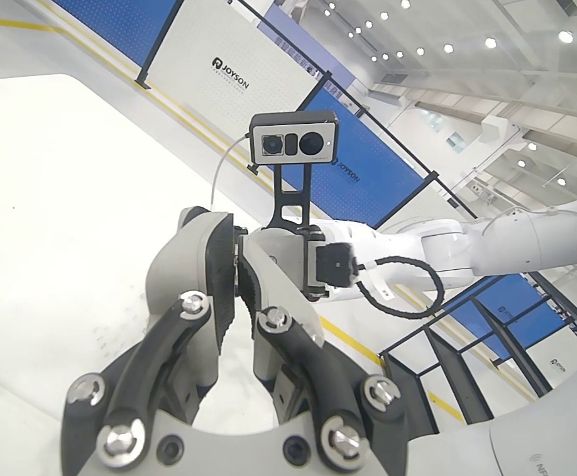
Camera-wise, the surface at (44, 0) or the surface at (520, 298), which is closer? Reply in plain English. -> The surface at (44, 0) is in front.
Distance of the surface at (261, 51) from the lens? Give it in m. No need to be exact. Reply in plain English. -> 2.5 m or so.
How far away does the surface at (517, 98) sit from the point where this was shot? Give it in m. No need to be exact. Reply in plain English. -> The depth is 5.2 m.
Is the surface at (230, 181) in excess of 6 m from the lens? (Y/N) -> N
